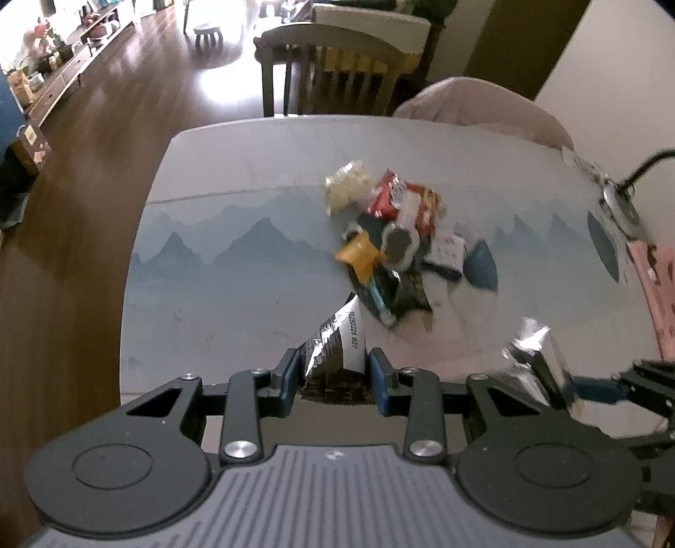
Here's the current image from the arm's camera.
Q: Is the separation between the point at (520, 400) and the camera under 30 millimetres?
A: no
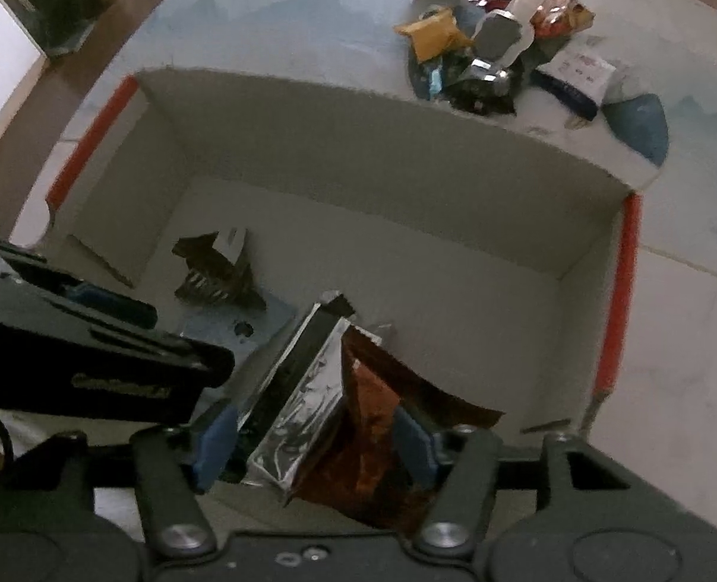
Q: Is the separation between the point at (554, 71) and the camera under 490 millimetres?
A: yes
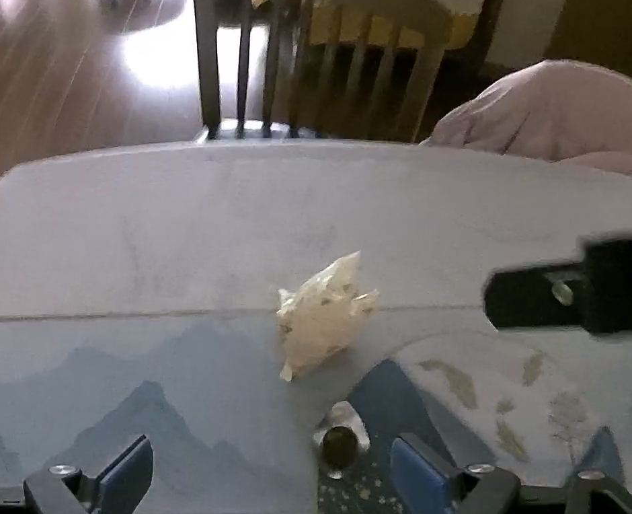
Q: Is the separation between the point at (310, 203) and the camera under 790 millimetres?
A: yes
